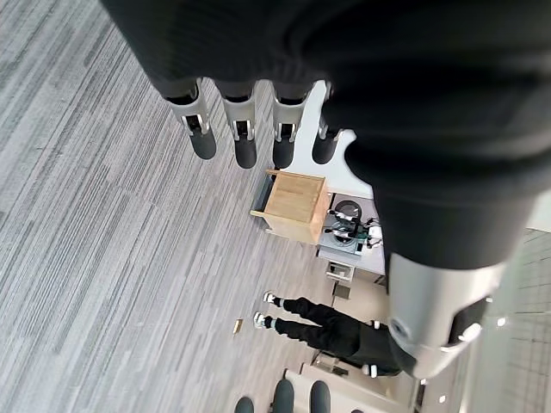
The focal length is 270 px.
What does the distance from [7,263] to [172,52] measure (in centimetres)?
85.9

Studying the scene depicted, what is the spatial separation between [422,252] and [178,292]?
1103 mm

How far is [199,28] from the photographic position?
3.68 inches

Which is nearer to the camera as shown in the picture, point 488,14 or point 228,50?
point 488,14

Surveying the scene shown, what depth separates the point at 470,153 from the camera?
8.2 cm

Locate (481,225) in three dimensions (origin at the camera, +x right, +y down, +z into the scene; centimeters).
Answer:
(6.5, 0.1, 8.7)

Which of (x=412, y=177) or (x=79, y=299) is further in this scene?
(x=79, y=299)

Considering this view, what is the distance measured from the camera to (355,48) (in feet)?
0.27

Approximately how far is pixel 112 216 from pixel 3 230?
24.8cm

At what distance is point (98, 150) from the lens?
30.77 inches

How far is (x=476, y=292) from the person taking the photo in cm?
10.9

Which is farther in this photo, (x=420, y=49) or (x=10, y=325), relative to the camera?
(x=10, y=325)

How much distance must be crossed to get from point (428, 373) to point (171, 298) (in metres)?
1.04

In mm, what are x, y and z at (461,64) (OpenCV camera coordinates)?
(50, -43, 74)

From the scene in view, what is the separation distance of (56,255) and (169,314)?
17.30 inches

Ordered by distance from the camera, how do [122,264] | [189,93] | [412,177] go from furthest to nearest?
[122,264], [189,93], [412,177]

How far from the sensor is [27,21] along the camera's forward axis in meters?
0.58

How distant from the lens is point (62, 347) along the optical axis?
792 millimetres

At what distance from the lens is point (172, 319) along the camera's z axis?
1.06 meters

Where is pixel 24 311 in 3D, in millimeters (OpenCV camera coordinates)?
(-673, 234, 702)

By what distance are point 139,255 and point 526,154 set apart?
1.02 metres

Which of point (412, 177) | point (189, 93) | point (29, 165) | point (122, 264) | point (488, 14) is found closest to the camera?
point (488, 14)

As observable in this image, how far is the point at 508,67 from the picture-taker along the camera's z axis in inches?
2.84
